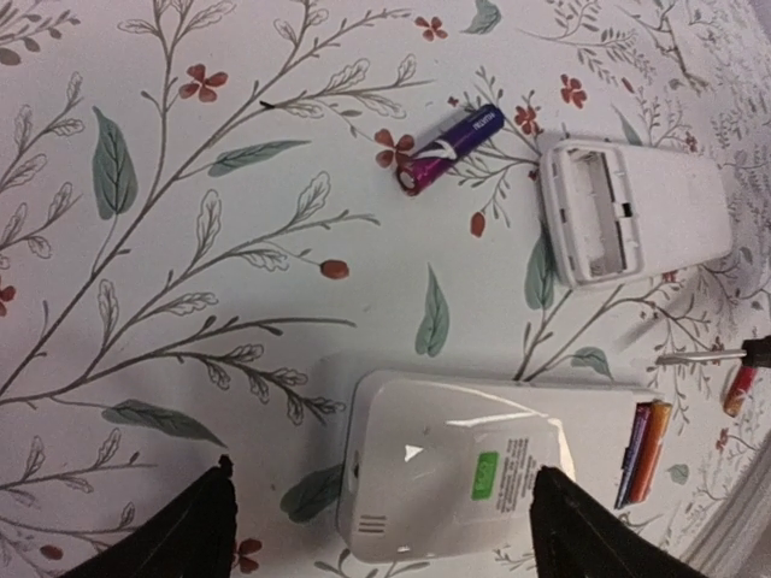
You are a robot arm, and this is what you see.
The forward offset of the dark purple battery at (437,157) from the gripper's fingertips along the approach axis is 0.058 meters.
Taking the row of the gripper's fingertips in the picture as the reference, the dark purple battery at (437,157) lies above it.
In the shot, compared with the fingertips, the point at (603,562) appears lower.
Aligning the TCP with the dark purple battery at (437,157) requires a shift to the right.
